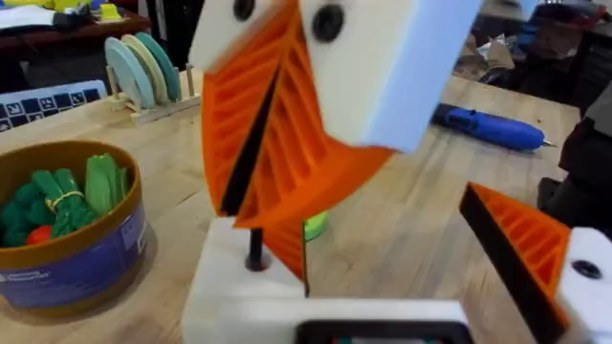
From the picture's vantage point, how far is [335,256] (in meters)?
0.371

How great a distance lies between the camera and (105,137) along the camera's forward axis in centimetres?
51.6

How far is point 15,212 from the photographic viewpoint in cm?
29.9

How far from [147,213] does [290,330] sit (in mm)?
349

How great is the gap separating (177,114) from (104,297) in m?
0.370

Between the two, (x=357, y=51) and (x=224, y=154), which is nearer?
(x=357, y=51)

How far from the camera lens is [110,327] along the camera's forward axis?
288mm

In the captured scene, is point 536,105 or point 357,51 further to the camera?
point 536,105

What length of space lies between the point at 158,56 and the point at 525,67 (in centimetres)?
172.7

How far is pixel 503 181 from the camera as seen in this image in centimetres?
52.2

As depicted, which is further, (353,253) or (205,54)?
(353,253)

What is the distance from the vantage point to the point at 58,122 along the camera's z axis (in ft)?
1.764

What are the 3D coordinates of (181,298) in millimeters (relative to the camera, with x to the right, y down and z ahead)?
(-110, 111, 315)

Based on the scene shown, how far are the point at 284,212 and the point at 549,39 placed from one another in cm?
197.0

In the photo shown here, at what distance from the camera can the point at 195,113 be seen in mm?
604

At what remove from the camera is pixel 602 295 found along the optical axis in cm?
8.1

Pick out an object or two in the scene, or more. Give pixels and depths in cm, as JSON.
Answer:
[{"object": "table", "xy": [402, 229], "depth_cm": 41.4}]

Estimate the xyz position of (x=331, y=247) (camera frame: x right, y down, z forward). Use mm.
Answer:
(31, 78, 382)
